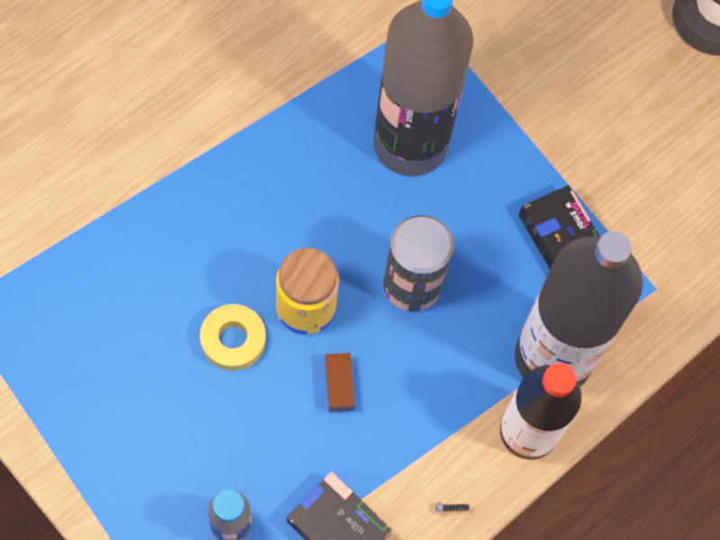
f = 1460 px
What is the depth value of the point at (x=306, y=325)? (Unit: m) Number only. -> 1.56
Between the bottle seen at (x=229, y=516) and the bolt seen at (x=451, y=508), how far is it? (Unit: m) Number only. -> 0.24
Length of the straight line joining the jar seen at (x=307, y=291) and the point at (x=215, y=535)? (Unit: m) Number only. -> 0.27
What's the distance to the bolt seen at (x=451, y=508) from the camera position? (Unit: m) Number only. -> 1.52
What distance separates the point at (x=545, y=351) from the camera? (Unit: m) Number only. -> 1.49
How far away does the jar seen at (x=307, y=291) sit from the point where this was shot? (Unit: m) Number only. -> 1.51
